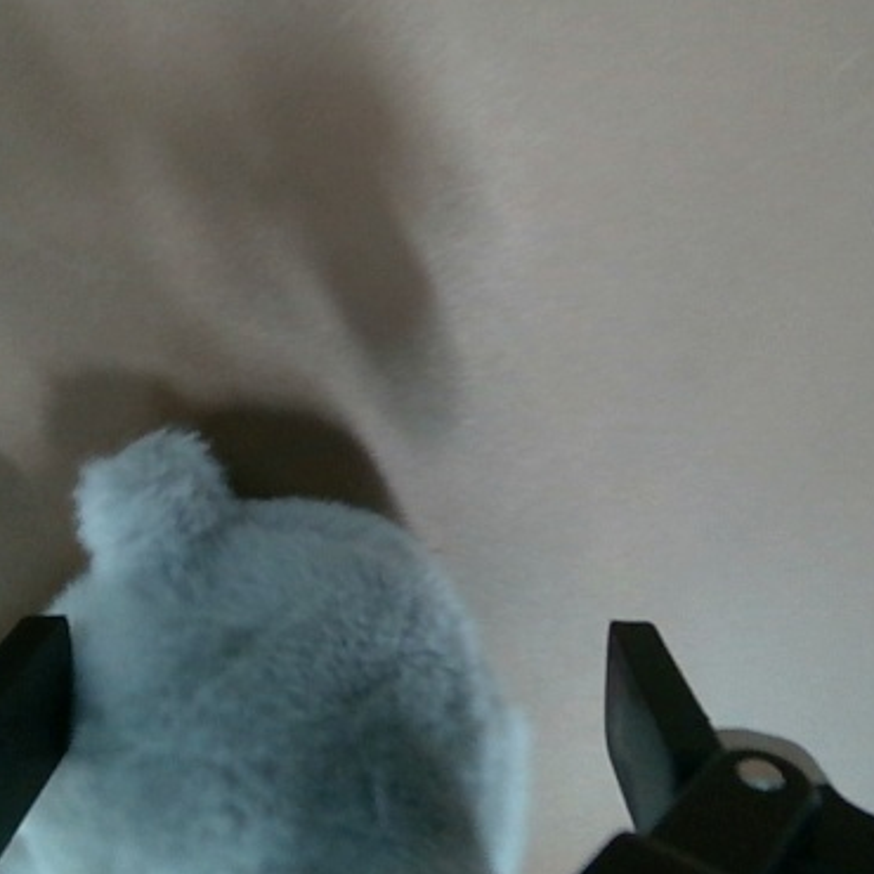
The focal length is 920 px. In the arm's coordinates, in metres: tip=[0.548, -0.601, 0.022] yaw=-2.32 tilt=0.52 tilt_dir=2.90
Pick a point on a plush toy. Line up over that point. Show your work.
Plush toy: at (284, 695)
Going straight down, the gripper lands at: (309, 566)
Offset right in the image ≈ -0.011 m
Offset up in the image ≈ 0.021 m (as if seen from straight overhead; perspective puts the point's pixel below the landing spot)
Image right, in the arm's axes = (cos(yaw), sin(yaw)) = (cos(-2.32), sin(-2.32)) = (-0.681, -0.732)
Image up, in the arm's axes = (-sin(yaw), cos(yaw)) = (0.732, -0.681)
Move = offset right · image right + offset up · image up = -0.011 · (-0.681, -0.732) + 0.021 · (0.732, -0.681) = (0.023, -0.006) m
New position = tip + move = (0.548, -0.601) + (0.023, -0.006) = (0.571, -0.607) m
Distance to move = √(0.023² + (-0.006)²) = 0.024 m
Lined up before moving (within 0.02 m)? 0.024 ≥ 0.02, so no
